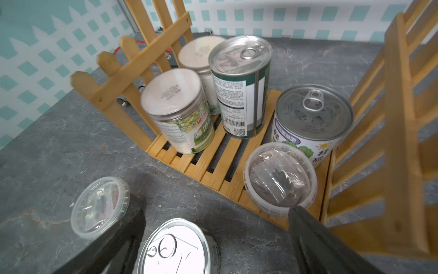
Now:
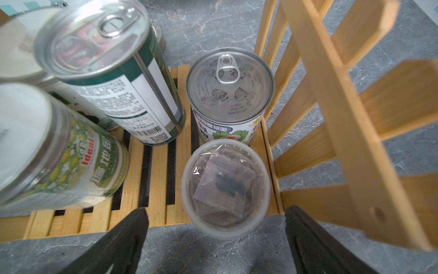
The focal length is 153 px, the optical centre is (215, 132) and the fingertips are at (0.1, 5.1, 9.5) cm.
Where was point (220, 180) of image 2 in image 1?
[276, 173]
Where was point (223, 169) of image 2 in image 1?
[282, 166]
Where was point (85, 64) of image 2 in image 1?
[228, 69]
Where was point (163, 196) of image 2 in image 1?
[224, 172]
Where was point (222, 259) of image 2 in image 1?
[247, 247]
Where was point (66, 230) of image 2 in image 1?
[165, 159]
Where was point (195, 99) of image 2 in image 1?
[280, 111]
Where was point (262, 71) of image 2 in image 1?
[345, 112]
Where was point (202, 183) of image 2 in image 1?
[262, 165]
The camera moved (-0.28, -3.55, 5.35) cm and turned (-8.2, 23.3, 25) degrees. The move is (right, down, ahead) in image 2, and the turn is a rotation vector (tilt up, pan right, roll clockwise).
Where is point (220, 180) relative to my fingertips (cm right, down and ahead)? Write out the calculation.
Match in image 1: (276, 173)
Lens distortion: small
Corrected for the turn = (276, 173) rotated by (8.2, -23.3, -25) degrees = (218, 134)
Parallax in y = 134 - 180 = -46 px
Pixels from centre = 134 - 132 = 2 px
Depth = (focal length * move down - pixels from centre * move ahead) / parallax = (153 * (-3.55) - 2 * 5.35) / (-46) = (-543.15 - 10.7) / (-46) = -553.85 / (-46) = 12.0 cm
Right of the camera: about 0.4 cm
Down from the camera: about 3.5 cm
Offset = (right, down, depth) - fingertips = (0.4, 3.5, 12.0) - (0.1, 5.1, 9.5) = (0.3, -1.6, 2.5) cm
Between the fingers? no
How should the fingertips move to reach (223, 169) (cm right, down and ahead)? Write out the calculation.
Match in image 1: (282, 166)
Lens distortion: small
Corrected for the turn = (282, 166) rotated by (8.2, -23.3, -25) degrees = (220, 126)
Parallax in y = 126 - 169 = -43 px
Pixels from centre = 126 - 132 = -6 px
Depth = (focal length * move down - pixels from centre * move ahead) / parallax = (153 * (-3.55) - (-6) * 5.35) / (-43) = (-543.15 - (-32.1)) / (-43) = -511.05 / (-43) = 11.9 cm
Right of the camera: about 0.6 cm
Down from the camera: about 2.7 cm
Offset = (right, down, depth) - fingertips = (0.6, 2.7, 11.9) - (0.1, 5.1, 9.5) = (0.5, -2.4, 2.4) cm
Between the fingers? no
